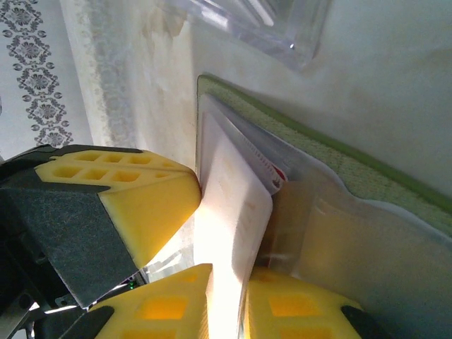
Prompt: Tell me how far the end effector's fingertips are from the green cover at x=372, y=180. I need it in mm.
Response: The distance separating the green cover at x=372, y=180 from the fingertips is 56 mm.

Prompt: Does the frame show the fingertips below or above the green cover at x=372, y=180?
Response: In the frame, the fingertips are below the green cover at x=372, y=180.

